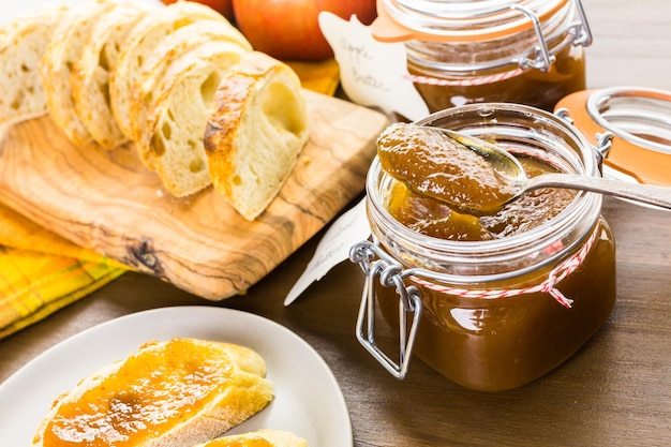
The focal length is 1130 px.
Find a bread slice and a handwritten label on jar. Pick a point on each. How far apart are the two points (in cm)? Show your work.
Bread slice: at (256, 133), depth ≈ 51.8 cm
Handwritten label on jar: at (372, 68), depth ≈ 55.2 cm
Difference across the image ≈ 6.4 cm
Depth difference = 55.2 − 51.8 = 3.4 cm
Total distance = √(difference across the image² + depth difference²) = √(6.4² + 3.4²) = 7.2 cm
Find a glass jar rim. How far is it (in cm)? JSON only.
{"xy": [498, 244], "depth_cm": 37.9}
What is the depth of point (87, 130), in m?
0.609
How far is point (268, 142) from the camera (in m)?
0.528
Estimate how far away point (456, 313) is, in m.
0.400
